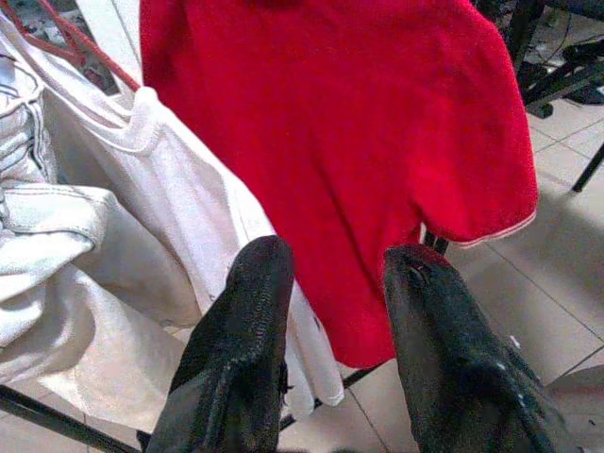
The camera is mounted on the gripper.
farther target (the point at (x=94, y=339), the point at (x=173, y=27)): the point at (x=173, y=27)
farther target (the point at (x=94, y=389), the point at (x=578, y=276)): the point at (x=578, y=276)
straight-line distance the point at (x=578, y=276) to the point at (x=173, y=27): 103.7 centimeters
the point at (x=383, y=59) ↔ the point at (x=111, y=178) distance: 24.6 centimeters
camera depth of the point at (x=127, y=246): 30.8 centimeters
range to the point at (x=111, y=178): 31.4 centimeters
the point at (x=383, y=59) depth from viewpoint: 32.2 centimeters
